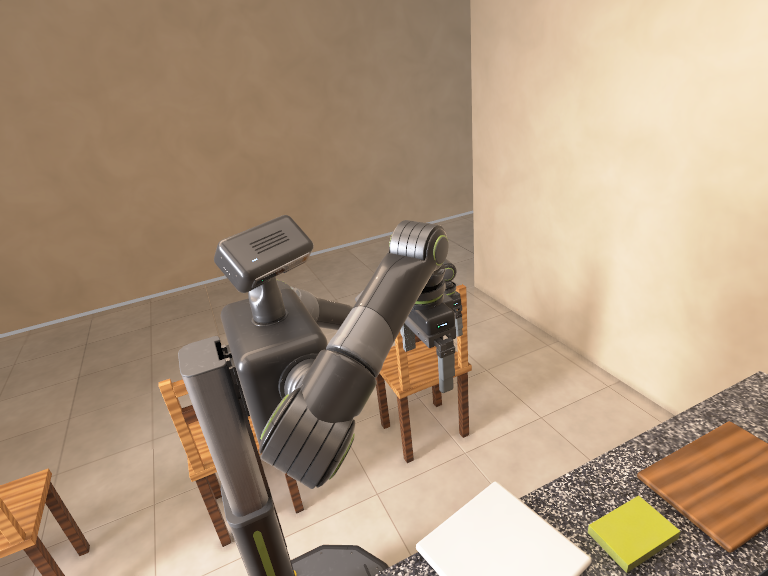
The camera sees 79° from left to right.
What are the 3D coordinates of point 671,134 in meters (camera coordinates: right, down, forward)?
(1.287, -0.687, 2.083)

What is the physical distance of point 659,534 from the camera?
0.96 meters

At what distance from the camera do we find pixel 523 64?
9.111 ft

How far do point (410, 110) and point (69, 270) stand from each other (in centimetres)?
362.6

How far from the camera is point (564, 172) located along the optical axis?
2720 mm

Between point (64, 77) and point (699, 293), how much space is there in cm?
454.7

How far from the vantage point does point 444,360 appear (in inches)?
26.41

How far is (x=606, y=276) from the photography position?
2.65 metres

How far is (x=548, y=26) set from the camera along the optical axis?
8.310ft

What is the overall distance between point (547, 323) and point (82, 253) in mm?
3973

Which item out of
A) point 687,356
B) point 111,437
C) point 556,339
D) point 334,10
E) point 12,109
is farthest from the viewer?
point 334,10

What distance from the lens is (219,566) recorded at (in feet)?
6.55

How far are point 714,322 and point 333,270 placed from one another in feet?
10.51

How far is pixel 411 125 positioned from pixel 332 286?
79.92 inches

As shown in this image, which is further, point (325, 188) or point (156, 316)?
point (325, 188)

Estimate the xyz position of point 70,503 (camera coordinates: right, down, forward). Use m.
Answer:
(-1.603, 1.102, 2.378)

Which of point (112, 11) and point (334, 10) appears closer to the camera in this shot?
point (112, 11)

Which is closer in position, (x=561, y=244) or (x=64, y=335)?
(x=561, y=244)

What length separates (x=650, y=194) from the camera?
7.408 ft

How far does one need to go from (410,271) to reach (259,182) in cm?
428.0

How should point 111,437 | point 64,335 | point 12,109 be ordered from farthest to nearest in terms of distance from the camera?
point 64,335
point 12,109
point 111,437

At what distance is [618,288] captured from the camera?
8.514ft

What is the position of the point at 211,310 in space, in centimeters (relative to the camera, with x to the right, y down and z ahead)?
(-152.5, 19.9, 411.2)
